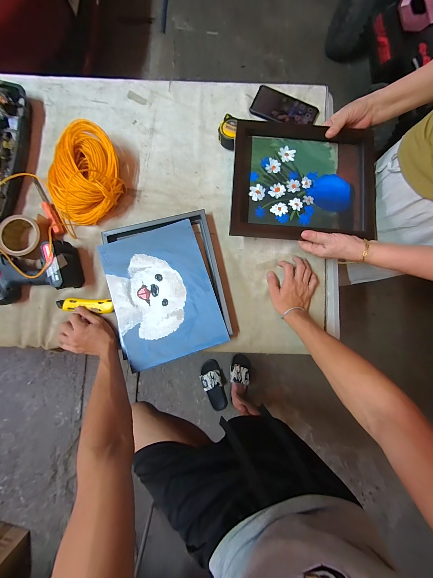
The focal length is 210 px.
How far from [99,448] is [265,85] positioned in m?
0.838

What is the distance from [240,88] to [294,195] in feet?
1.138

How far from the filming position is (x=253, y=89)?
0.557m

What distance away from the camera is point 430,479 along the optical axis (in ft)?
0.647

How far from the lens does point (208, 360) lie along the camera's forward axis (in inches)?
48.25

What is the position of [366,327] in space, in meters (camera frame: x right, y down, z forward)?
(0.883, 0.229, 1.250)

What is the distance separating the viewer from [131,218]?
0.548 meters

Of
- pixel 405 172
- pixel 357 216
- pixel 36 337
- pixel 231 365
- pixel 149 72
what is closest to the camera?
pixel 405 172

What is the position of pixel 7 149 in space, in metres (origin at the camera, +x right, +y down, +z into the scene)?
(-0.519, -0.346, 0.527)

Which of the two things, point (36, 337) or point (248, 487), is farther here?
point (36, 337)

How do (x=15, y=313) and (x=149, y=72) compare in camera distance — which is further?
(x=149, y=72)

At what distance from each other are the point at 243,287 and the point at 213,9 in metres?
2.101

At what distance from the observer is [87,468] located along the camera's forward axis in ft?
0.864

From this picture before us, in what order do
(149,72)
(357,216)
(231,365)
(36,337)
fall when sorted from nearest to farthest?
(357,216) < (36,337) < (231,365) < (149,72)

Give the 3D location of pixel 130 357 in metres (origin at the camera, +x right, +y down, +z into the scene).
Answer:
(-0.192, 0.151, 0.470)

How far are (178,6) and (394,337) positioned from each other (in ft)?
8.330

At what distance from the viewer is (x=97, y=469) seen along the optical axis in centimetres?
26.0

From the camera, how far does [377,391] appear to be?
283 millimetres

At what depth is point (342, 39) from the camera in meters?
1.285

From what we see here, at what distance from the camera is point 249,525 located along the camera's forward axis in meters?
0.384

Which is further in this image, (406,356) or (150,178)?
(406,356)

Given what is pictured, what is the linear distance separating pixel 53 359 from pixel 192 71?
2.001 metres

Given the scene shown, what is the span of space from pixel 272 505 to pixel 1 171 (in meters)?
0.952
